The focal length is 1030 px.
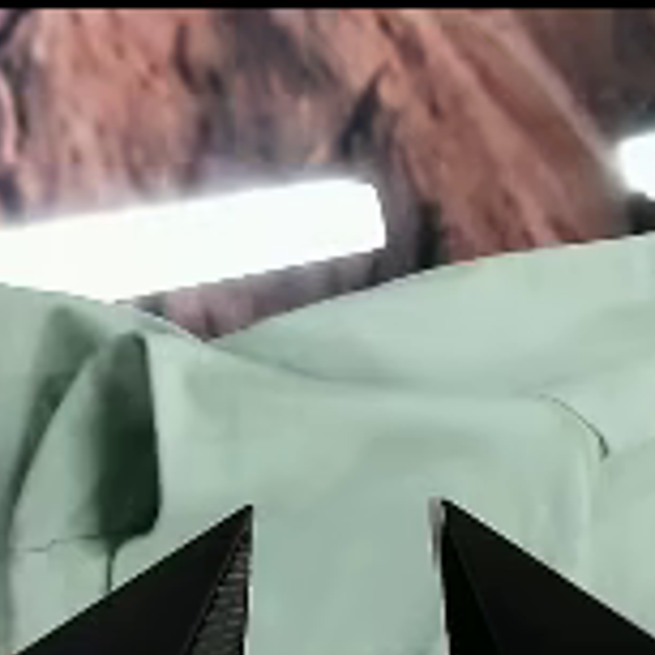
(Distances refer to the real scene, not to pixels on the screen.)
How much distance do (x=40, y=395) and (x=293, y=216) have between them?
0.12 meters

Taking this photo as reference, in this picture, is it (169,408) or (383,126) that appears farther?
(383,126)

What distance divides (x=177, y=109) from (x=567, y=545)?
205mm

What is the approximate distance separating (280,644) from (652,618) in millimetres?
182

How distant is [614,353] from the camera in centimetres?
41.9

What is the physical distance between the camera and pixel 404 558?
0.34 metres

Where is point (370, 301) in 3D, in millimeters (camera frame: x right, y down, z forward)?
(15, -9, 358)

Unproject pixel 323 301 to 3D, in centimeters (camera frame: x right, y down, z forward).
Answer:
(-0.1, -0.9, 35.2)

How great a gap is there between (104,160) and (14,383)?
0.273ft

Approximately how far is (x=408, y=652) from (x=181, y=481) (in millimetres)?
115

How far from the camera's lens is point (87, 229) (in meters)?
0.33

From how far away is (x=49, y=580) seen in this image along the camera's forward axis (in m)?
0.28

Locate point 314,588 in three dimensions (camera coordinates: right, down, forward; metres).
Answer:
(-0.004, 0.084, 0.327)

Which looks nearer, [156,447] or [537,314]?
[156,447]

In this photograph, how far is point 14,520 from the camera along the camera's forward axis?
0.28 metres

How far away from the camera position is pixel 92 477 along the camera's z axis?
28.8 cm

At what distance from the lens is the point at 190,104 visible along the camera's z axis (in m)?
0.35

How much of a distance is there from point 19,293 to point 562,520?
0.665ft

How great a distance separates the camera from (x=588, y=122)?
1.415 ft

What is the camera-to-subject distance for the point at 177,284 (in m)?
0.34
